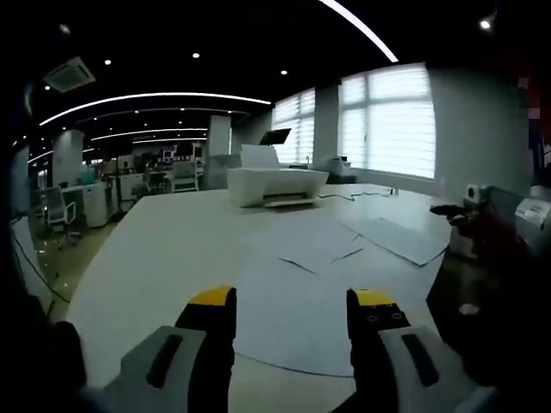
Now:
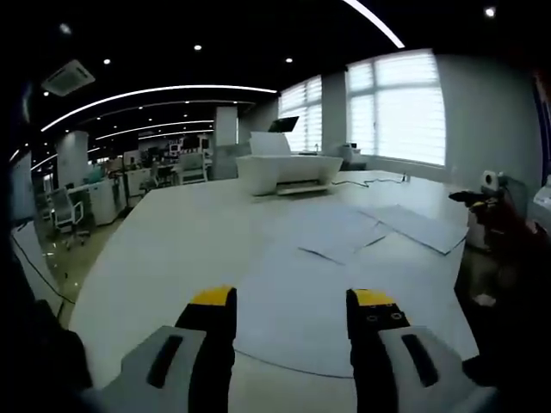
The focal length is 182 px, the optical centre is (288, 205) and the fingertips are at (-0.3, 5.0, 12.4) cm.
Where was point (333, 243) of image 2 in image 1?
[312, 254]
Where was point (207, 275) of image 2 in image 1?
[197, 280]
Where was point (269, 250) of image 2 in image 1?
[252, 259]
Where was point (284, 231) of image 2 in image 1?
[267, 242]
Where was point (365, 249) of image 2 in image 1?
[341, 261]
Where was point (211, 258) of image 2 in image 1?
[199, 265]
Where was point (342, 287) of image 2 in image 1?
[325, 294]
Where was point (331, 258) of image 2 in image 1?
[307, 268]
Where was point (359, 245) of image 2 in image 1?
[336, 257]
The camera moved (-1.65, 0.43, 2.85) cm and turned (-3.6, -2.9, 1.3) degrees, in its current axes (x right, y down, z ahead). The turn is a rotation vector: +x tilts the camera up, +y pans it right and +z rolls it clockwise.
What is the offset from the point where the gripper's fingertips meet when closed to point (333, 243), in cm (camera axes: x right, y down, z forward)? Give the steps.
In image 1: (312, 254)
Lens distortion: too large to triangulate
Depth by eye ≈ 32.8 cm
Right of the camera ≈ 8.4 cm
Down from the camera ≈ 7.1 cm
Offset = (right, down, depth) - fingertips = (8.4, 7.1, 32.8) - (-0.3, 5.0, 12.4) = (8.7, 2.1, 20.4) cm
Is that point where the fingertips would close? no
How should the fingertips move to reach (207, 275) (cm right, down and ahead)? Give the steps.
In image 1: (197, 280)
Lens distortion: too large to triangulate
Depth by eye ≈ 22.7 cm
Right of the camera ≈ -11.5 cm
Down from the camera ≈ 10.0 cm
Offset = (right, down, depth) - fingertips = (-11.5, 10.0, 22.7) - (-0.3, 5.0, 12.4) = (-11.2, 5.0, 10.3) cm
Is that point where the fingertips would close? no
